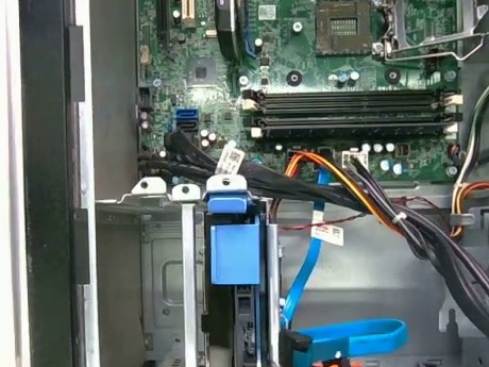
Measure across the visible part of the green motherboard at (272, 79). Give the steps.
Physical span ≈ 24.4 cm
Opposite edges: (139, 79), (458, 79)
Apparent span = 458 − 139 = 319 px
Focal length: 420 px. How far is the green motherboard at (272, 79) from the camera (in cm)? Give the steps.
Depth = focal length × physical span ÷ apparent span = 420 × 24.4 ÷ 319 = 32.1 cm
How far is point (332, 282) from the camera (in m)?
0.343
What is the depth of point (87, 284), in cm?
17.8
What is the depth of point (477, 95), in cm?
32.7
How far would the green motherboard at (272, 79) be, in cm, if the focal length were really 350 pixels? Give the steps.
Depth = focal length × physical span ÷ apparent span = 350 × 24.4 ÷ 319 = 26.8 cm
